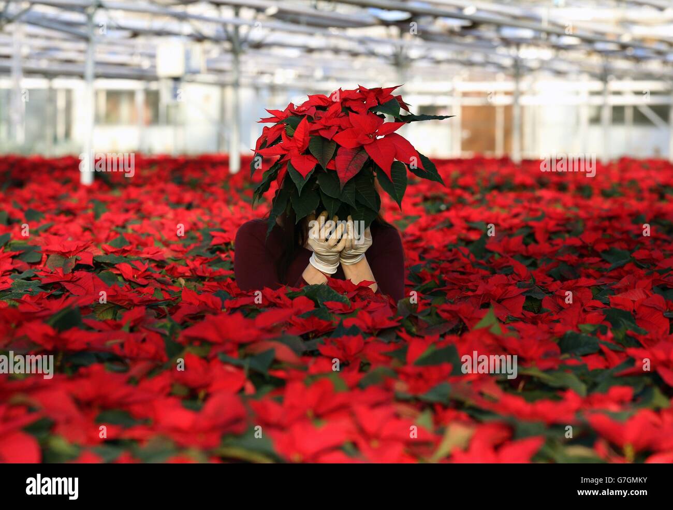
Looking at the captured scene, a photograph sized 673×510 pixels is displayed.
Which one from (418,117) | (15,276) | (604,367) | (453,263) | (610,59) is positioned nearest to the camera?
(604,367)

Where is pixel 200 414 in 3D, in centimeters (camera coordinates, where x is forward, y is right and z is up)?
(110, -19, -22)

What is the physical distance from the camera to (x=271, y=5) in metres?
9.96

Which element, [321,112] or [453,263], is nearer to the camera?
[321,112]

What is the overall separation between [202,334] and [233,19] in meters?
10.4

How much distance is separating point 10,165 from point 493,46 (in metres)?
10.6

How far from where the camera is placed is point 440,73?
25406 mm

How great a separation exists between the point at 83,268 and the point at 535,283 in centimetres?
155

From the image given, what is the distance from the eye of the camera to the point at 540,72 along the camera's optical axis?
25438 millimetres

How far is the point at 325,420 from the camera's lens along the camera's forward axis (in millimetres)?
1156

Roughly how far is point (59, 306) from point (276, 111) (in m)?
0.86

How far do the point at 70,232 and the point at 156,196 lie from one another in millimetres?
2322

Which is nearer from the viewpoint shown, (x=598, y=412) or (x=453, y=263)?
(x=598, y=412)

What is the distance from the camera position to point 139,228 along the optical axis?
3.96 m

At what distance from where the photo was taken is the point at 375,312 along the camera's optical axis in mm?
1762

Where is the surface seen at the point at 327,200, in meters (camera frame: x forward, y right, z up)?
(2.11, -0.02, 0.14)

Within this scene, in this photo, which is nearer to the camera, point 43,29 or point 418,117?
point 418,117

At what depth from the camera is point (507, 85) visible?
2686cm

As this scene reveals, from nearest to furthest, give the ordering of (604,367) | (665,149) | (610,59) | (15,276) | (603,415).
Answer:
1. (603,415)
2. (604,367)
3. (15,276)
4. (610,59)
5. (665,149)

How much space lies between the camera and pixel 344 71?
78.2ft

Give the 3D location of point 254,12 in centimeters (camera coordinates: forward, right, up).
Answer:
(1369, -139, 412)

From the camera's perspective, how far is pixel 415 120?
2.10m

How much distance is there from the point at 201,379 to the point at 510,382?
0.57 meters
